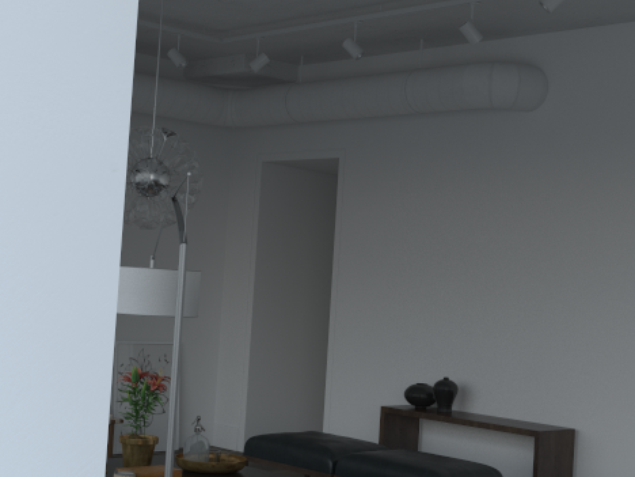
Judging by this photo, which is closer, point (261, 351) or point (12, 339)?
point (12, 339)

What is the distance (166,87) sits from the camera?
9.42 m

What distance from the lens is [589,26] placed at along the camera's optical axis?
783 centimetres

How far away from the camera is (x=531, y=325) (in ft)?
26.4

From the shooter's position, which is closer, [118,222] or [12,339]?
[12,339]

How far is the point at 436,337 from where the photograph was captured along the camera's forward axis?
8.64 meters

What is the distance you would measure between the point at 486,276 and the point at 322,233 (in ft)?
8.62

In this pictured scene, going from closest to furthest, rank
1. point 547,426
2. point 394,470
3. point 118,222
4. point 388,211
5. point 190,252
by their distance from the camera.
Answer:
point 118,222 < point 394,470 < point 547,426 < point 388,211 < point 190,252

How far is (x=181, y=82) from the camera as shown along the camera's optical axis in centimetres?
959

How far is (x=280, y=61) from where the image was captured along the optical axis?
980 centimetres

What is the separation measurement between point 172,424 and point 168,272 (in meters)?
1.77

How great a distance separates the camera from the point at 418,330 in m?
8.76

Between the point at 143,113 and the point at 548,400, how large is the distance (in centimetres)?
410

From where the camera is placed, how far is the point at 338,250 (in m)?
9.44

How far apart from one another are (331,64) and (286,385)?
2.80 m

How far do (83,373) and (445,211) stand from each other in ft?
22.8

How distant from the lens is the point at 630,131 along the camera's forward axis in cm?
757

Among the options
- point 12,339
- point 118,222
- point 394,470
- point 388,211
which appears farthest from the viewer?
point 388,211

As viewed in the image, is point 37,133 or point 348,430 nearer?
point 37,133

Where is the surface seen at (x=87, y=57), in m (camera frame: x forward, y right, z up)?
(1.83, -0.35, 0.27)

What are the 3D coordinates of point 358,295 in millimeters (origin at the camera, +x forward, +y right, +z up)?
(9234, 318, -436)

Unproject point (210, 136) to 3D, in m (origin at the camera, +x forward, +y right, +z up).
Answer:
(10.33, -0.91, 0.87)

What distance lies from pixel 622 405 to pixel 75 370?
6.16 metres
